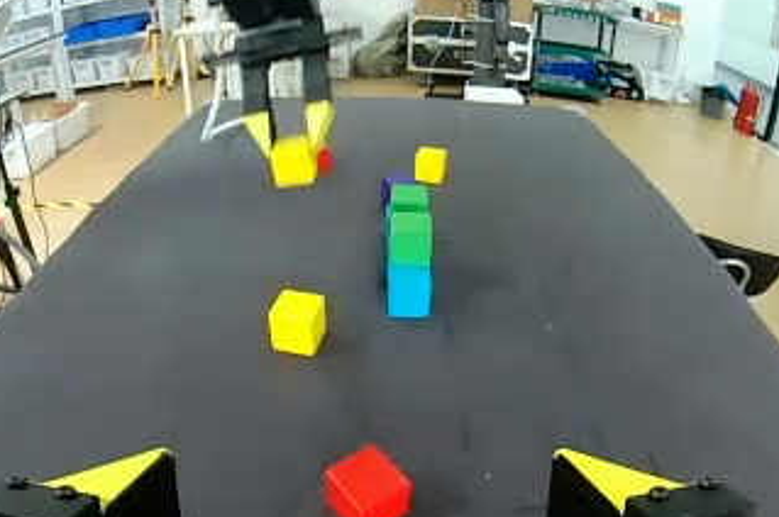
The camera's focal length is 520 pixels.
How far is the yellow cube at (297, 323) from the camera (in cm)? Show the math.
True span: about 4.3 cm
Endpoints: (297, 291), (297, 354)
Apparent span = 354 - 291 = 63 px
Depth = focal length * true span / apparent span = 520 * 4.3 / 63 = 35.5 cm
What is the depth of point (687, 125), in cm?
356.5
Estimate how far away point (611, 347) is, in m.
0.35
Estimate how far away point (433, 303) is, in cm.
39.5
